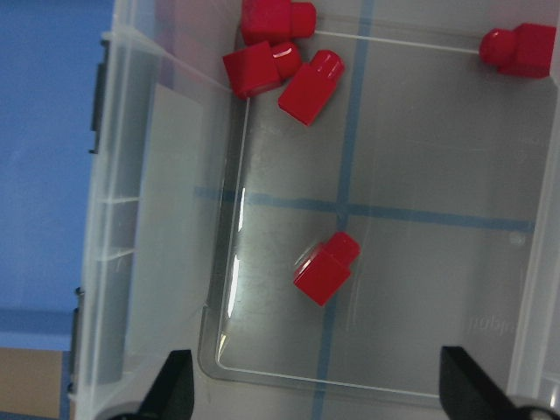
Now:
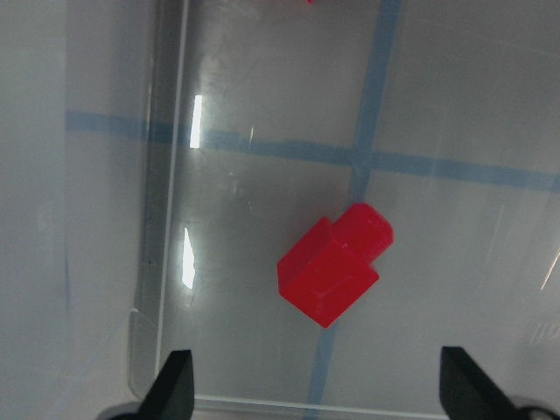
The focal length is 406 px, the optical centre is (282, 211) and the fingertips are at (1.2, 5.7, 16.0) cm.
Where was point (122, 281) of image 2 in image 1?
[202, 282]
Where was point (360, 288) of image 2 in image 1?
[340, 279]
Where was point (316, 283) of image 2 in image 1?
[315, 278]
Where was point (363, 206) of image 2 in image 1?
[341, 233]
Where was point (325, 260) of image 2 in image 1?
[319, 262]
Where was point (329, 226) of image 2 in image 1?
[322, 245]
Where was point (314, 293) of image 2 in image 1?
[314, 284]
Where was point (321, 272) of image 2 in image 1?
[317, 270]
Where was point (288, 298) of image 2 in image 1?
[299, 287]
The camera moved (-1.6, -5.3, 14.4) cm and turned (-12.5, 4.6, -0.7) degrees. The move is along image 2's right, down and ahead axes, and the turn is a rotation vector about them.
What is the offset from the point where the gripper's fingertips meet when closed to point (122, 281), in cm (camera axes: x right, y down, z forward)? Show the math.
Same point in image 1: (202, 282)
Lens distortion: small
With the camera's turn undone = (202, 282) rotated by (12.5, -4.6, 0.7) degrees = (168, 192)
Shift in y = 192 - 281 = -89 px
Pixels from centre = 192 - 211 = -19 px
Depth = (focal length * move down - pixels from centre * move ahead) / shift = (406 * (-5.3) - (-19) * 14.4) / (-89) = (-2151.8 - (-273.6)) / (-89) = -1878.2 / (-89) = 21.1 cm
Right of the camera = (x - centre x) * depth / focal length = (122 - 282) * 21.1 / 406 = -8.3 cm
Down from the camera = (y - centre y) * depth / focal length = (281 - 211) * 21.1 / 406 = 3.6 cm
From the fingertips = (right, down, depth) - fingertips = (-8.3, 3.6, 21.1) - (1.2, 5.7, 16.0) = (-9.5, -2.1, 5.1) cm
Between the fingers? no
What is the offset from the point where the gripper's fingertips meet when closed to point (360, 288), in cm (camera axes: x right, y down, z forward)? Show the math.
Same point in image 1: (340, 279)
Lens distortion: small
With the camera's turn undone = (340, 279) rotated by (12.5, -4.6, 0.7) degrees = (306, 190)
Shift in y = 190 - 288 = -98 px
Pixels from centre = 190 - 211 = -21 px
Depth = (focal length * move down - pixels from centre * move ahead) / shift = (406 * (-5.3) - (-21) * 14.4) / (-98) = (-2151.8 - (-302.4)) / (-98) = -1849.4 / (-98) = 18.9 cm
Right of the camera = (x - centre x) * depth / focal length = (360 - 282) * 18.9 / 406 = 3.6 cm
Down from the camera = (y - centre y) * depth / focal length = (288 - 211) * 18.9 / 406 = 3.6 cm
From the fingertips = (right, down, depth) - fingertips = (3.6, 3.6, 18.9) - (1.2, 5.7, 16.0) = (2.4, -2.1, 2.9) cm
Between the fingers? no
